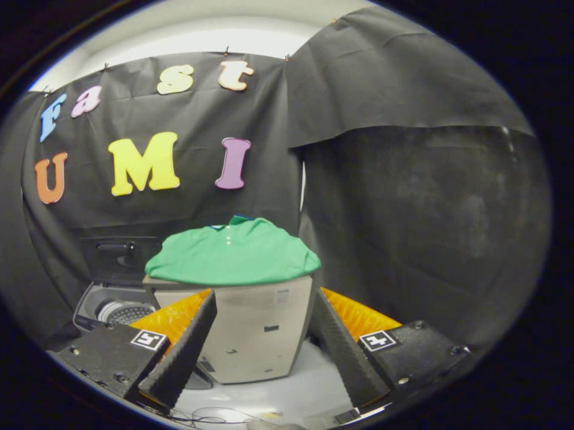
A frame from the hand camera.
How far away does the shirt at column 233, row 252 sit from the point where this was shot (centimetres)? 43 cm.
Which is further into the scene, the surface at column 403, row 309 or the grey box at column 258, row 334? I'd go with the surface at column 403, row 309.
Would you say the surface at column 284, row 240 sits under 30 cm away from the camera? No.
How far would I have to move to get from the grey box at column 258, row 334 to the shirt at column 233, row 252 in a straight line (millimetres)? I get 261 mm.
